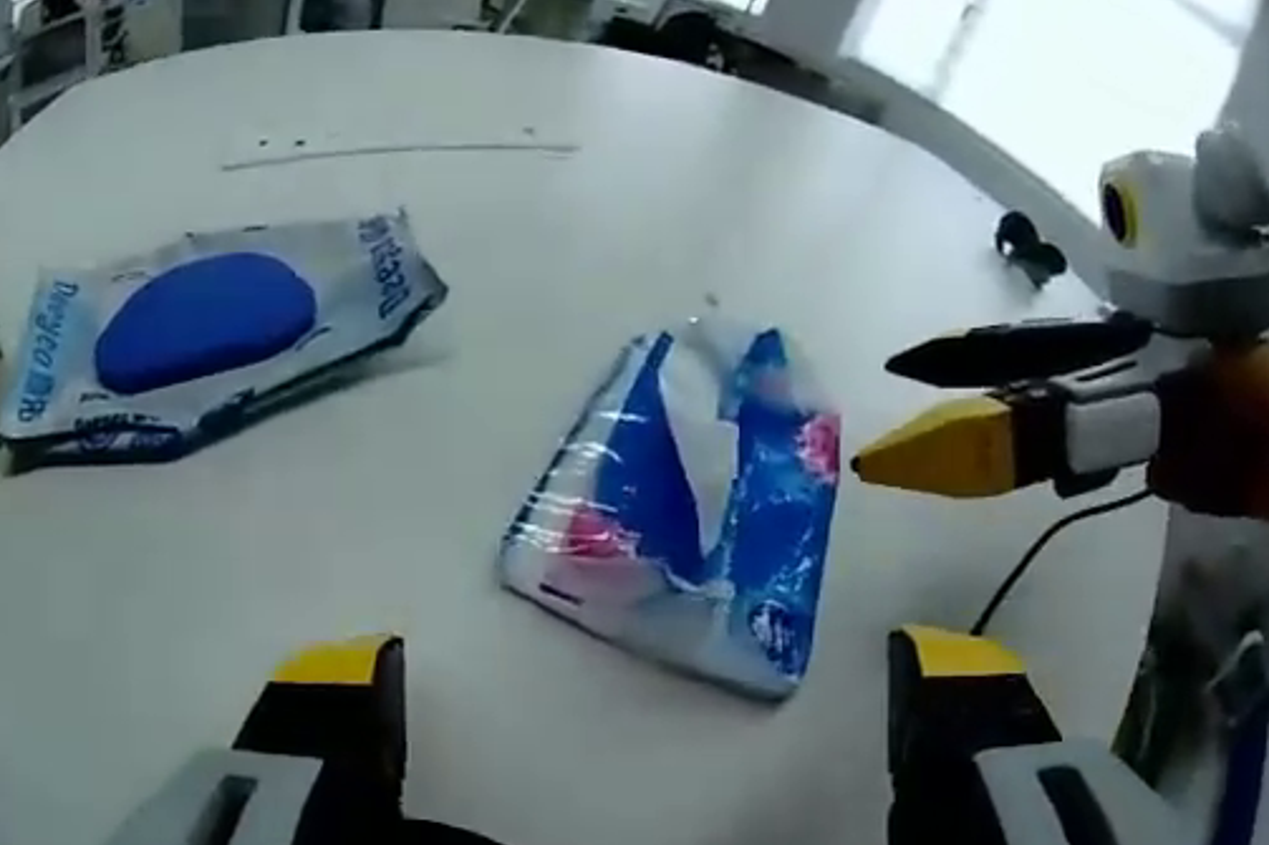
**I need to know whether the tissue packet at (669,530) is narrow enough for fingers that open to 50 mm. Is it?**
no

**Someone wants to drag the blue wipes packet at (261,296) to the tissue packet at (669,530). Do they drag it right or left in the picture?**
right

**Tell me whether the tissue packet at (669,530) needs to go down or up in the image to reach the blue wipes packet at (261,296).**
up

